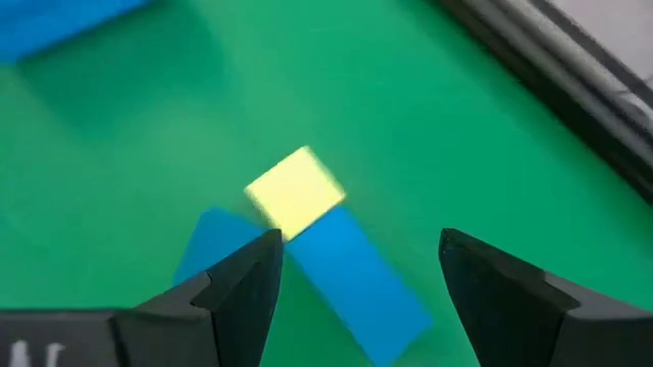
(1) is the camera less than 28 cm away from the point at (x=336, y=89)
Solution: Yes
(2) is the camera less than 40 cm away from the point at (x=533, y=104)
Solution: Yes
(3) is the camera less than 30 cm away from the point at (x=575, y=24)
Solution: Yes
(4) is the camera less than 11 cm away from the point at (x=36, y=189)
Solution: No
